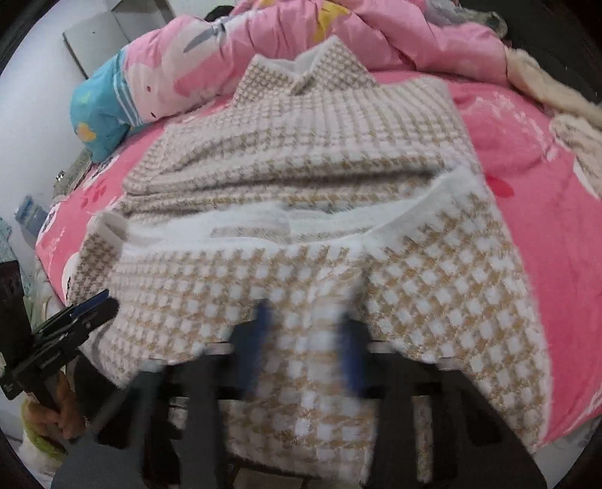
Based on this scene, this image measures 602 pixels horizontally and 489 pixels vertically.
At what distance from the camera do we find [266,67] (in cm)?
29.4

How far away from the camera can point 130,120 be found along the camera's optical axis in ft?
1.669

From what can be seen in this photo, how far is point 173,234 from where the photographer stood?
0.607 feet

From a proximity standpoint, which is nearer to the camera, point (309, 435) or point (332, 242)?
point (309, 435)

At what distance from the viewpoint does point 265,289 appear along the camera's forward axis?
12.8 centimetres

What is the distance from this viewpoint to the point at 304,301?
0.121 m

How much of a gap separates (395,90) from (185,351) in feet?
1.058

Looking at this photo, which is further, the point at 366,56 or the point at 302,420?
the point at 366,56

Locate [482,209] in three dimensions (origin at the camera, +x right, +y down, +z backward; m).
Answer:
(0.113, -0.024, -0.107)

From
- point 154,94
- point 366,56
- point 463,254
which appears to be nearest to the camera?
point 463,254

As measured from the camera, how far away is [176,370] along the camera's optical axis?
0.070 m

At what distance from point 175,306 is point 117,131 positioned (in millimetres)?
839

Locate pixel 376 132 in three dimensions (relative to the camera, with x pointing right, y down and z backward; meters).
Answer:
(0.065, -0.099, -0.170)

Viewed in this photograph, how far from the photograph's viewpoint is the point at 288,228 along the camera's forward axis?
0.488 feet

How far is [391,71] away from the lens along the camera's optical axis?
12.74 inches

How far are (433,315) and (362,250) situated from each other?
54 millimetres

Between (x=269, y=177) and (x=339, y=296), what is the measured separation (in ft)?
0.349

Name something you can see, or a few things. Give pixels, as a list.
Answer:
- blue pillow (98, 113)
